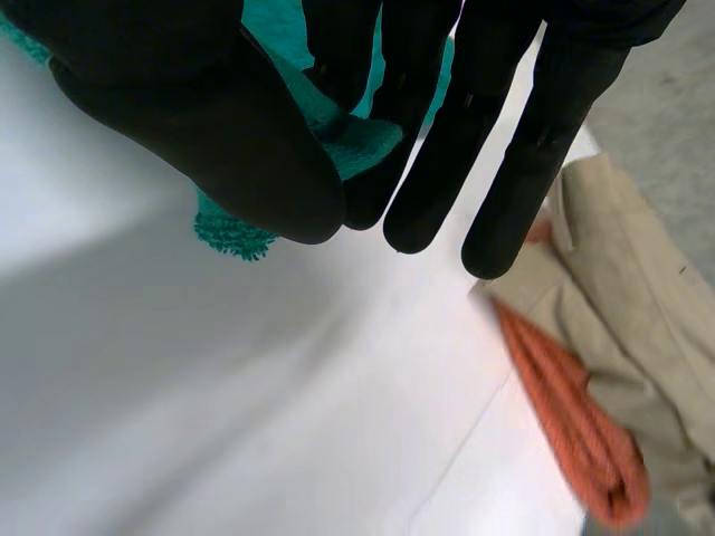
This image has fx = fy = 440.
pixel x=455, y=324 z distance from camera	31.1 cm.
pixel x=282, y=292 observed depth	23.7 cm.
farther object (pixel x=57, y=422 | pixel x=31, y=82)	Pixel x=31, y=82.
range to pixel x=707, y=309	25.8 cm.
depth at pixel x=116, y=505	16.5 cm.
